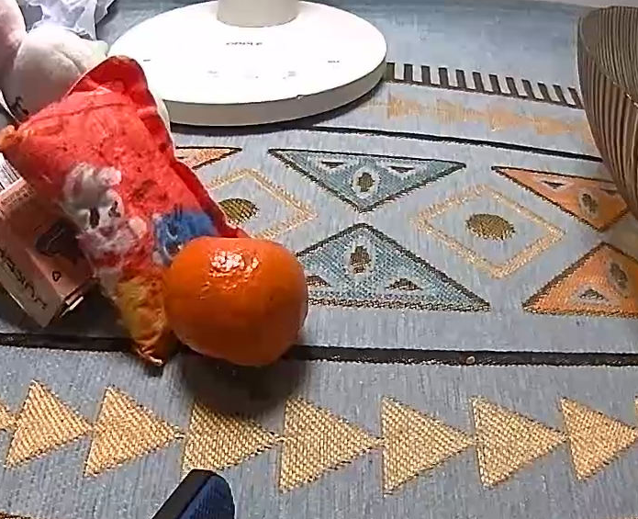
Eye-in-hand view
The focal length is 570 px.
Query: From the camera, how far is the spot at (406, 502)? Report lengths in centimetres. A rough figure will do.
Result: About 13 centimetres
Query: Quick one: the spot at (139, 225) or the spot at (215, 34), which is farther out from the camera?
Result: The spot at (215, 34)
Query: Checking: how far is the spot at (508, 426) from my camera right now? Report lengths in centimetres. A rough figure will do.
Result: About 15 centimetres
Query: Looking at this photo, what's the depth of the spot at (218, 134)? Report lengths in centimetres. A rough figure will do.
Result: About 25 centimetres
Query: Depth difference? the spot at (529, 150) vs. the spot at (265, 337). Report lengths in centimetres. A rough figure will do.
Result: About 12 centimetres
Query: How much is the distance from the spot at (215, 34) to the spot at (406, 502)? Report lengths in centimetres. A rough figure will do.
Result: About 27 centimetres
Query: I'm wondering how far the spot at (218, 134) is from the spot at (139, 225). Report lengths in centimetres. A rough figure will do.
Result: About 11 centimetres
